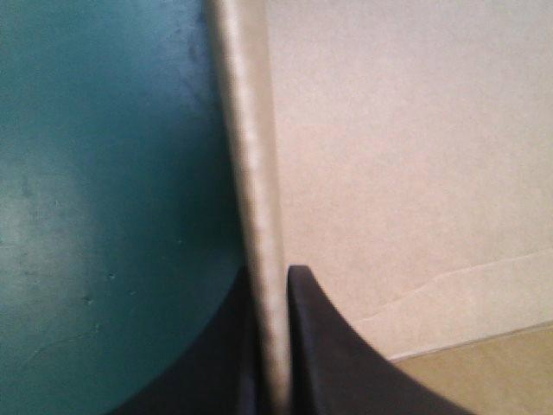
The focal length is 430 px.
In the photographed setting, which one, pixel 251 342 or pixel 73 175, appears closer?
pixel 251 342

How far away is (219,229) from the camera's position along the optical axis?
0.582 ft

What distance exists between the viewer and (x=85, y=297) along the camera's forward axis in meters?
0.178

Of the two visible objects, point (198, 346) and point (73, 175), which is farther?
point (73, 175)

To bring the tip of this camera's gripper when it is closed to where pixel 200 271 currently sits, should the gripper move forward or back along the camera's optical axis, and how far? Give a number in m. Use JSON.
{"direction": "forward", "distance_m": 0.060}

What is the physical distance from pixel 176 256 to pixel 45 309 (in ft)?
0.188

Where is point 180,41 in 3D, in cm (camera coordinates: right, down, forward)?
(-3.5, -5.4, 16.1)

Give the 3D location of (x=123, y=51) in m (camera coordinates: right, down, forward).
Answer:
(-0.055, -0.050, 0.159)

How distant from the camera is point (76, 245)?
17.5 cm

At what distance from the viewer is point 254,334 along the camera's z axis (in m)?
0.085

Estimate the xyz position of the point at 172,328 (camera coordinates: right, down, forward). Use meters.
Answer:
(-0.043, 0.061, 0.183)

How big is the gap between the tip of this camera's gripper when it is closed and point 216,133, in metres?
0.075

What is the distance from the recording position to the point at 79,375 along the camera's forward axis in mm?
182

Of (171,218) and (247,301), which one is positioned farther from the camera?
(171,218)

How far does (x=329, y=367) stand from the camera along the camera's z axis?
7.0 cm

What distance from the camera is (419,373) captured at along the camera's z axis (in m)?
0.191

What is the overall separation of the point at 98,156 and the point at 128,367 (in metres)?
0.090

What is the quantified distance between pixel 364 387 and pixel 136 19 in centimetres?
14.6

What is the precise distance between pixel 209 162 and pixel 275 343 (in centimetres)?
9.1

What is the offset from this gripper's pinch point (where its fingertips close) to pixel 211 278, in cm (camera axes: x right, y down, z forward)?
(-2.8, 0.8, 6.1)

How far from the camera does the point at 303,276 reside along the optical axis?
4.28 inches

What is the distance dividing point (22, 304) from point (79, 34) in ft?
0.360

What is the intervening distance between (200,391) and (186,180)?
0.115m

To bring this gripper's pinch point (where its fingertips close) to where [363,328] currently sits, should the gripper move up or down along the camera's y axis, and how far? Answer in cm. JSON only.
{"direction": "down", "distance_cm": 3.2}

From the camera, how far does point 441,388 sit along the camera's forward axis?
0.607 ft
